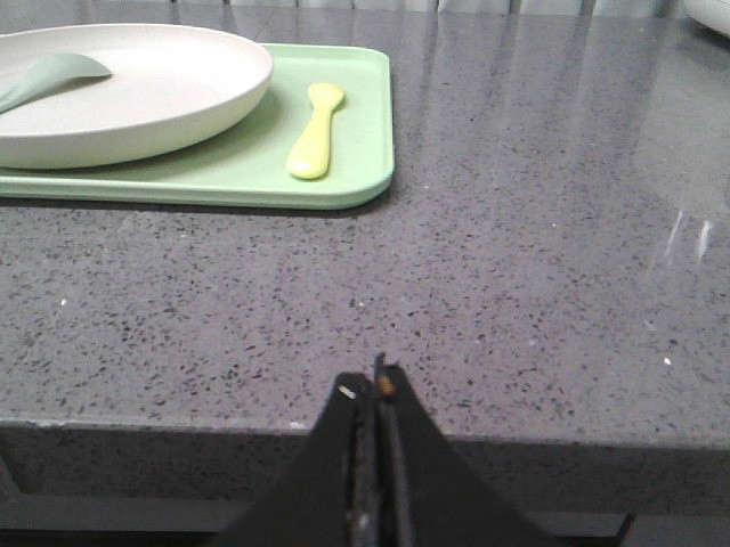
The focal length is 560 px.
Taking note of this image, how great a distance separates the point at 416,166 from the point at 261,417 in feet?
0.63

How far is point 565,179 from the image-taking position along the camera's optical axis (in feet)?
1.03

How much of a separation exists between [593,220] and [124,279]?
217 millimetres

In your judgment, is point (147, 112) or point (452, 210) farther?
point (147, 112)

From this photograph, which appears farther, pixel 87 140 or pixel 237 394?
pixel 87 140

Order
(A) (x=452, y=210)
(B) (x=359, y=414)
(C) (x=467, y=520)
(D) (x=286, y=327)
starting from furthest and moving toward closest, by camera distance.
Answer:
(A) (x=452, y=210)
(D) (x=286, y=327)
(B) (x=359, y=414)
(C) (x=467, y=520)

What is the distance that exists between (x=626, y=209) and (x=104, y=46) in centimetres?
39.0

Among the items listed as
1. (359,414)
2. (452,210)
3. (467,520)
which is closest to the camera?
(467,520)

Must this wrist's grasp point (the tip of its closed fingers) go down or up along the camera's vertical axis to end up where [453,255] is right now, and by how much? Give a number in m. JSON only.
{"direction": "up", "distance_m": 0.034}

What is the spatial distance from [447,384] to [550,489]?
0.04 metres

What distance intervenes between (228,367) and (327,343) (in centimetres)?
3.5

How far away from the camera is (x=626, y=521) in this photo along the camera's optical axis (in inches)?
7.33

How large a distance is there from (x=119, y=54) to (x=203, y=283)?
295mm

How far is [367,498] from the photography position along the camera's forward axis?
0.09m

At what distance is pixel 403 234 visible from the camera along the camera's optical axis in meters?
0.26

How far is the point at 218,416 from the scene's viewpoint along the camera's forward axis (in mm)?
173

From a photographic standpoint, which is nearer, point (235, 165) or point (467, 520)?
point (467, 520)

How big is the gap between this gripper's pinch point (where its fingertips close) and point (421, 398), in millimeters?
68

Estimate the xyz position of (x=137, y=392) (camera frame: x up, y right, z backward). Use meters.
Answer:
(-0.042, -0.071, -0.180)

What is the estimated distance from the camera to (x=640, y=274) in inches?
9.49

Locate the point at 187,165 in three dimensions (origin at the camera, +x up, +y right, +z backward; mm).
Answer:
(52, -96, -312)

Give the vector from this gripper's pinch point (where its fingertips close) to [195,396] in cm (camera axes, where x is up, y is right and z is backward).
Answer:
(-1.1, -5.6, -6.3)

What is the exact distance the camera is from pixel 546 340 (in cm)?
20.5

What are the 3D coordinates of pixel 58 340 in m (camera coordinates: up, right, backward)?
(-0.028, -0.106, -0.199)

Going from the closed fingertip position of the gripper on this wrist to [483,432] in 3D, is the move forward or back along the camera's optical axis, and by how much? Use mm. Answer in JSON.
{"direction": "forward", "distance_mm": 54}

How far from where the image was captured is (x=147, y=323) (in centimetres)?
20.8

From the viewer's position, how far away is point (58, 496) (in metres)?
0.18
